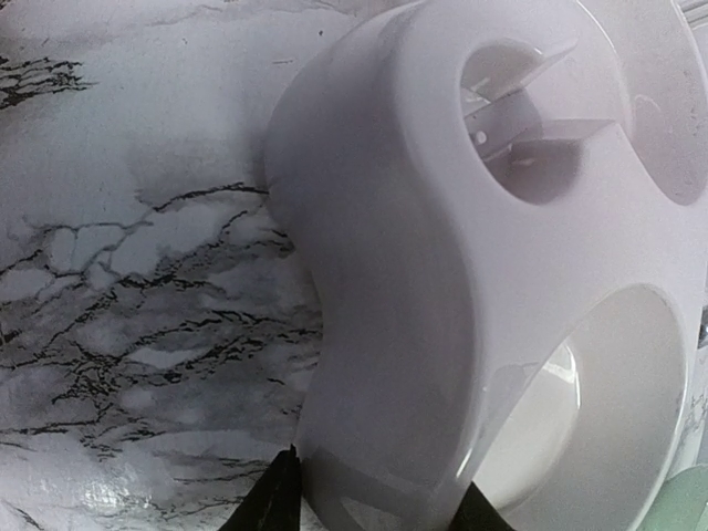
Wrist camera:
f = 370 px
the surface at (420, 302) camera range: 65 mm
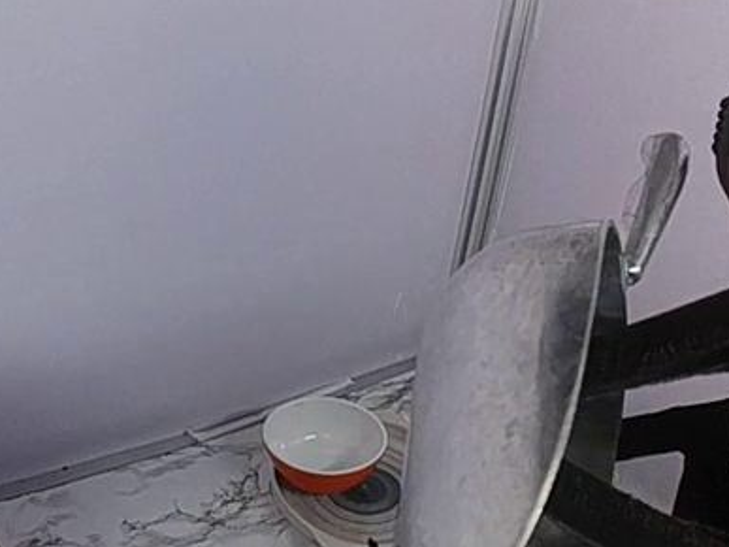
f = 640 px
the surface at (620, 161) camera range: 678 mm
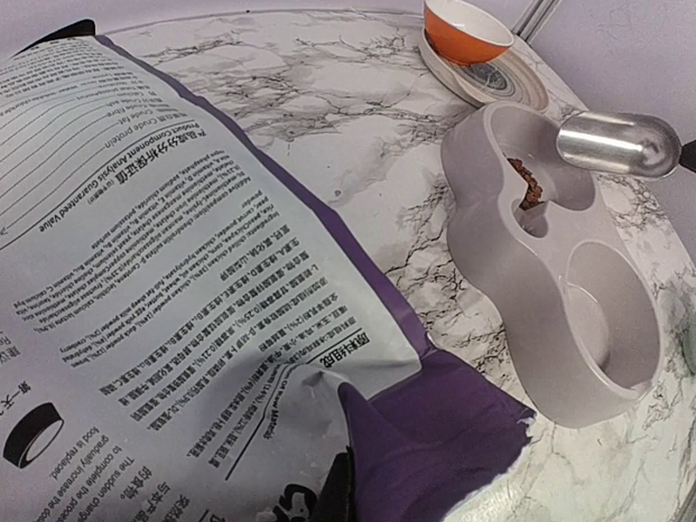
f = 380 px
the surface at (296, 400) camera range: 102 mm
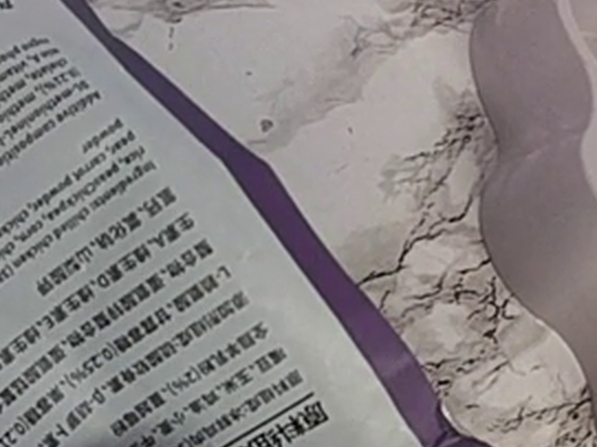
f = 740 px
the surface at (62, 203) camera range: 120 mm
